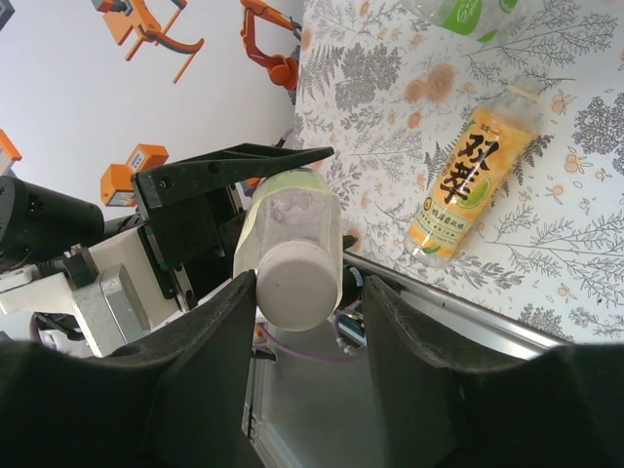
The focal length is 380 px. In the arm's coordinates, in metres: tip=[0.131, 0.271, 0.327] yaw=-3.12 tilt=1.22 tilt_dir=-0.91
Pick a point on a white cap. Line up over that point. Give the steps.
White cap: pixel (297, 285)
Where the gripper would land: (309, 281)
Offset right in the picture ≈ 0.003 m
Offset up in the picture ≈ -0.001 m
Picture right, in the arm's axes = (cos(yaw), sin(yaw)) = (cos(-3.12), sin(-3.12)) = (-1.000, -0.022)
Picture up, in the arm's axes = (-sin(yaw), cos(yaw)) = (0.022, -1.000)
Move = offset right * picture right + offset up * picture up = 0.003 * (-1.000, -0.022) + (-0.001) * (0.022, -1.000) = (-0.003, 0.001) m
New position = tip + move = (0.131, 0.271) + (-0.003, 0.001) = (0.128, 0.272) m
Distance to move = sqrt((-0.003)^2 + 0.001^2) = 0.003 m
Lined up to begin with (within 0.02 m)? 0.003 < 0.02, so yes
